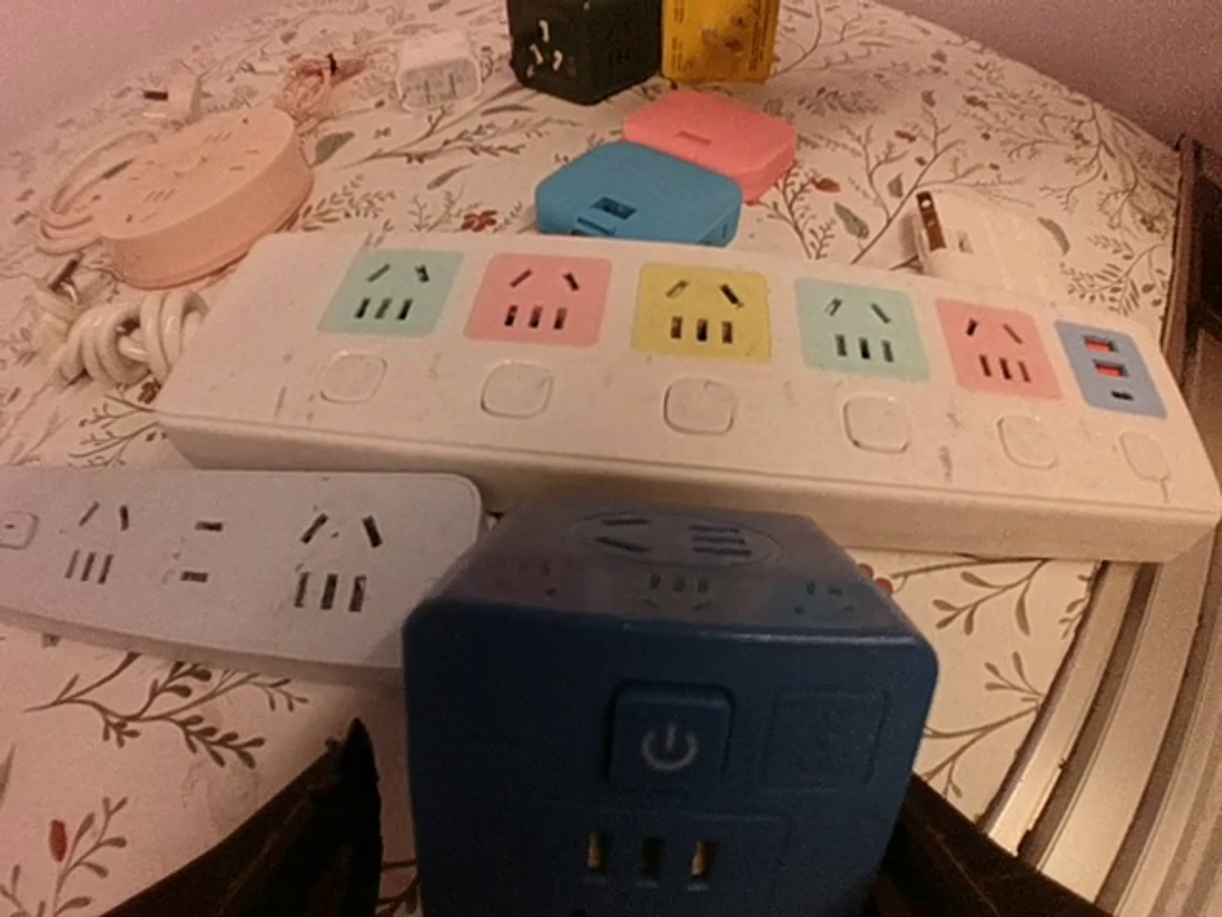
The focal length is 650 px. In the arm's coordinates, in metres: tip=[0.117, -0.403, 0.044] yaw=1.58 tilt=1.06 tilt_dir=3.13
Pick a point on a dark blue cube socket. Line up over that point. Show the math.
Dark blue cube socket: at (669, 702)
Where the gripper would land: (607, 779)
Error right in the image ≈ 0.005 m
Error up in the image ≈ 0.002 m
Image right, in the arm's axes = (cos(yaw), sin(yaw)) = (cos(1.58), sin(1.58)) = (-0.009, 1.000)
Image up, in the arm's axes = (-sin(yaw), cos(yaw)) = (-1.000, -0.009)
Move = error right × image right + error up × image up = 0.005 × (-0.009, 1.000) + 0.002 × (-1.000, -0.009) = (-0.002, 0.005) m
Goal = tip + move = (0.117, -0.403) + (-0.002, 0.005) = (0.115, -0.398) m
Distance to move = √((-0.002)² + 0.005²) = 0.005 m
Lined up already (within 0.02 m)? 0.005 < 0.02, so yes
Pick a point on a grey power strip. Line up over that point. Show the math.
Grey power strip: at (270, 572)
Where the gripper would land: (607, 779)
Error right in the image ≈ -0.071 m
Error up in the image ≈ 0.038 m
Image right, in the arm's axes = (cos(yaw), sin(yaw)) = (cos(1.58), sin(1.58)) = (-0.009, 1.000)
Image up, in the arm's axes = (-sin(yaw), cos(yaw)) = (-1.000, -0.009)
Move = error right × image right + error up × image up = -0.071 × (-0.009, 1.000) + 0.038 × (-1.000, -0.009) = (-0.037, -0.071) m
Goal = tip + move = (0.117, -0.403) + (-0.037, -0.071) = (0.080, -0.474) m
Distance to move = √((-0.037)² + (-0.071)²) = 0.080 m
Lined up already (within 0.02 m)? 0.080 ≥ 0.02, so no
